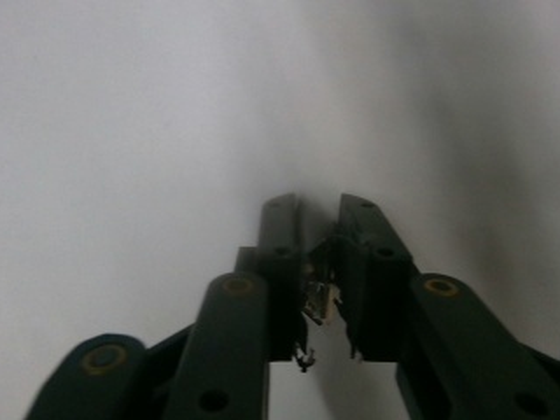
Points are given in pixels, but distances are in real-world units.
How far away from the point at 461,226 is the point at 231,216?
0.228 ft

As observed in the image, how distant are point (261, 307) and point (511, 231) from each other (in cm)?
8.9

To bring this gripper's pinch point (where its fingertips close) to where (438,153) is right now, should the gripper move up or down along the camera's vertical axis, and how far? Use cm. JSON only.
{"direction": "up", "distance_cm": 2.3}

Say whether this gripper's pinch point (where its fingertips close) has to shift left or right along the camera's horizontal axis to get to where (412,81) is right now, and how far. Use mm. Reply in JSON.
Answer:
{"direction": "right", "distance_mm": 30}

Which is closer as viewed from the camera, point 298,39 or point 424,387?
point 424,387

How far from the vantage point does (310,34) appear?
11.0 centimetres

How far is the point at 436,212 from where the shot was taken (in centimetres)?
11.5

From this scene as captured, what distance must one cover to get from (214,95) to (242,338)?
0.255ft

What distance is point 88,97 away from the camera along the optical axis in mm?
113

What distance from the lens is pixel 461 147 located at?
0.113 m

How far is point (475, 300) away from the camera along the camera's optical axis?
66mm

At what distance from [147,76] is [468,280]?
115 millimetres

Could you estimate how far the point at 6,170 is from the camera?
0.379 feet

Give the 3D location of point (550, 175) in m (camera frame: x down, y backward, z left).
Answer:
(-0.010, -0.113, -0.081)

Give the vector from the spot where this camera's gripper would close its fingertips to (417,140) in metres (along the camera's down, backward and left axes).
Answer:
(-0.027, 0.000, -0.032)

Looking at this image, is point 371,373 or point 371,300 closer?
point 371,300

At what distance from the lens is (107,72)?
11.2 cm

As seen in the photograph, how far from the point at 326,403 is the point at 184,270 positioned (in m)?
0.062

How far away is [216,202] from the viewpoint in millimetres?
115

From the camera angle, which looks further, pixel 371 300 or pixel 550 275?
pixel 550 275

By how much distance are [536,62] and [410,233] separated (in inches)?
2.42

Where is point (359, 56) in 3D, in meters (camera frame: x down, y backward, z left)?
(-0.045, -0.111, -0.023)

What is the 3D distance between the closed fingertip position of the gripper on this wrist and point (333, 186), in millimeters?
16

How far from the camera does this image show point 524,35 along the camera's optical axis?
109 millimetres

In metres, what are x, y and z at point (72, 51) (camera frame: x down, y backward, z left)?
(-0.047, -0.112, 0.062)
